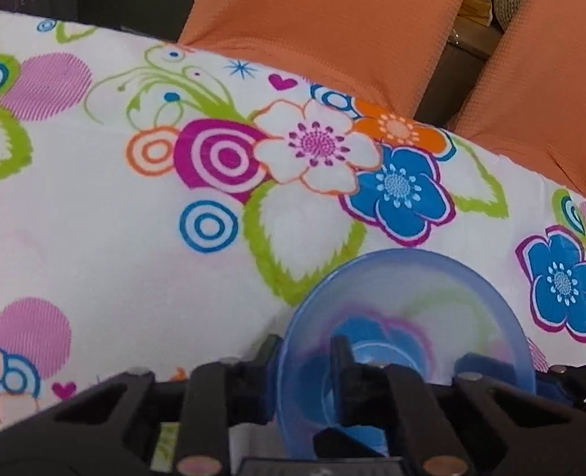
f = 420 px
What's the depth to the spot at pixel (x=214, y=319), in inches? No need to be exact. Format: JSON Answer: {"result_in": 7}
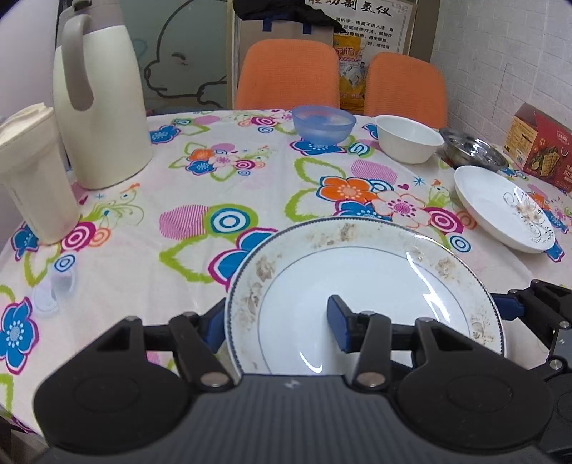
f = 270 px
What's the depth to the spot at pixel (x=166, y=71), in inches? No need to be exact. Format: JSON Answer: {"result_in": 46}
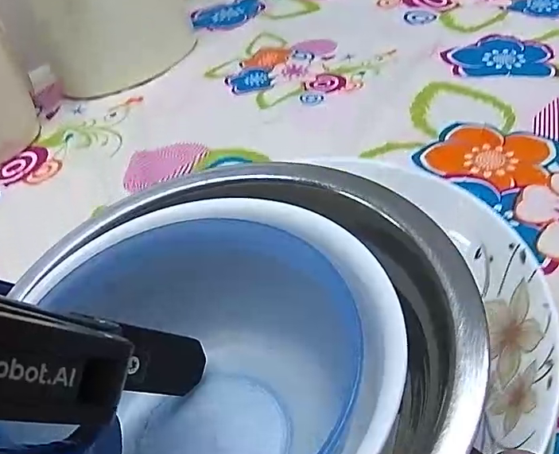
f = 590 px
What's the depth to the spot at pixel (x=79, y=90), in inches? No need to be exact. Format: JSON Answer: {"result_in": 18}
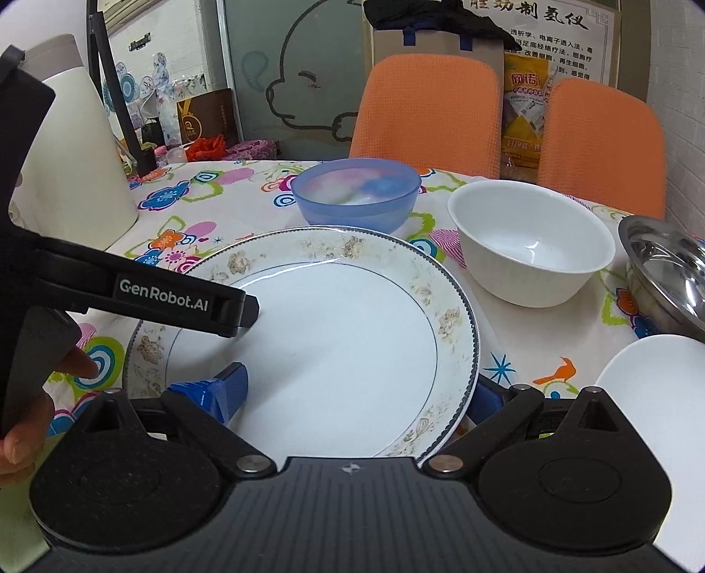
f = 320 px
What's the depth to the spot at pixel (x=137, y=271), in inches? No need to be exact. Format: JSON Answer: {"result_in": 4}
